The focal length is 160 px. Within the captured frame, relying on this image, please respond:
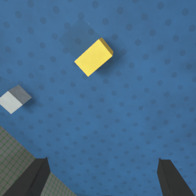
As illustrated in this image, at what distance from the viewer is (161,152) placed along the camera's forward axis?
1.444 feet

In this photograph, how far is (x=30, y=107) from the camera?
43.0 cm

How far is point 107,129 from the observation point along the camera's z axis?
1.408ft

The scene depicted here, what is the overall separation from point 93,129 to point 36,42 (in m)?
0.249

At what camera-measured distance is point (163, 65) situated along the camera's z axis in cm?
34.1

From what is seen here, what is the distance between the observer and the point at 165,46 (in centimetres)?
32.4

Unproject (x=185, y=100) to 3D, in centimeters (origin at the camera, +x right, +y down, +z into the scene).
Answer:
(21.3, 0.6, 36.7)

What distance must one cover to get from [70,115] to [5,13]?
0.258 meters

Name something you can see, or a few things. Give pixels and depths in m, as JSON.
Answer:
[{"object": "block", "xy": [94, 56], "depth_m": 0.300}, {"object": "cube", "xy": [14, 98], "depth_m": 0.375}]

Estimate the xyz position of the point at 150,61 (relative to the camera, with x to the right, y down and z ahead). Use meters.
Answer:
(0.117, -0.080, 0.342)

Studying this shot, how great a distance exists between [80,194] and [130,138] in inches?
11.26

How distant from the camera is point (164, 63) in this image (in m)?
0.339

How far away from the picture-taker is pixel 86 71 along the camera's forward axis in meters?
0.314

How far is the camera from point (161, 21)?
1.005ft
